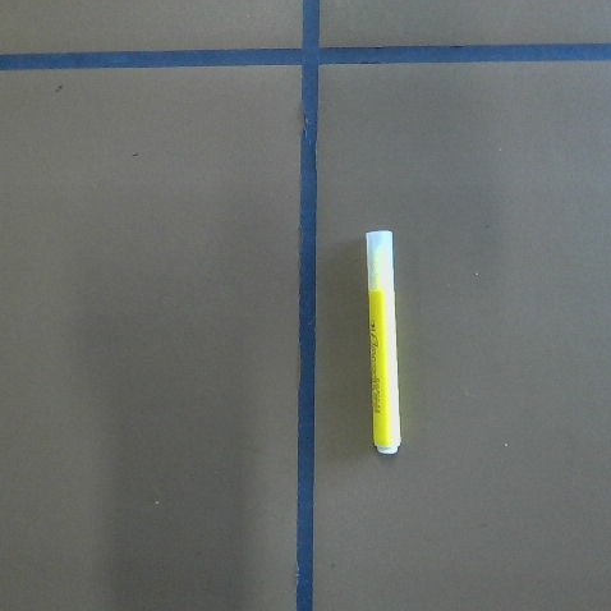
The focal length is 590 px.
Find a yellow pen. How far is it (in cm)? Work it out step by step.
Pixel: (380, 240)
Edge pixels: (378, 232), (387, 453)
Apparent size = √((387 − 378)² + (453 − 232)²) = 221 px
Real size ≈ 13.1 cm
Distance = focal length × real size / apparent size = 590 × 13.1 / 221 = 35.0 cm
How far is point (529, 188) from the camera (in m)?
0.358
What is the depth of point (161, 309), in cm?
37.1
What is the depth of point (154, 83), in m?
0.372
